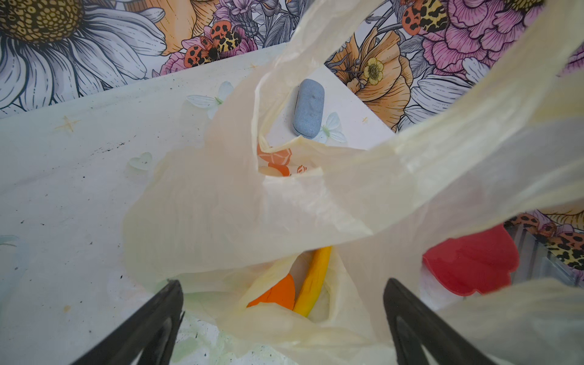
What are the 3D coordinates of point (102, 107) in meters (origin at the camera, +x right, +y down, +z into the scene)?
(-0.331, -0.116, 0.370)

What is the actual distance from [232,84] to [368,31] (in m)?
0.372

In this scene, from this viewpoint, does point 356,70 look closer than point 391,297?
No

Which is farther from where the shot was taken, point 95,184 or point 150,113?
point 150,113

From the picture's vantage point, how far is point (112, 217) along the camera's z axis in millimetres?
295

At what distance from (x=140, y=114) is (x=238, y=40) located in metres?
0.298

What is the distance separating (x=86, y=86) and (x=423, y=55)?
2.269 ft

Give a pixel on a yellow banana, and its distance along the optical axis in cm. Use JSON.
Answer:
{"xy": [314, 277], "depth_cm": 29.0}

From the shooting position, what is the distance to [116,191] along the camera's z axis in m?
0.312

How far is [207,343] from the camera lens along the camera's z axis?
0.256m

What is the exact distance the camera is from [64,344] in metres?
0.228

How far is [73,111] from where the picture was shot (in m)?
0.354

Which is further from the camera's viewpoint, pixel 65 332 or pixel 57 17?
pixel 57 17

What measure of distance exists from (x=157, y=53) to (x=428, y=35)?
57.1 centimetres

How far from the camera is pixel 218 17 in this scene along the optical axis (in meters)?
0.444

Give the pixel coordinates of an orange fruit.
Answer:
(276, 295)

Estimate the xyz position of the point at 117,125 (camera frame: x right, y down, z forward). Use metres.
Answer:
(-0.295, -0.084, 0.361)

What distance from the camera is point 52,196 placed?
0.290 metres

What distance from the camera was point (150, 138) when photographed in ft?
1.196
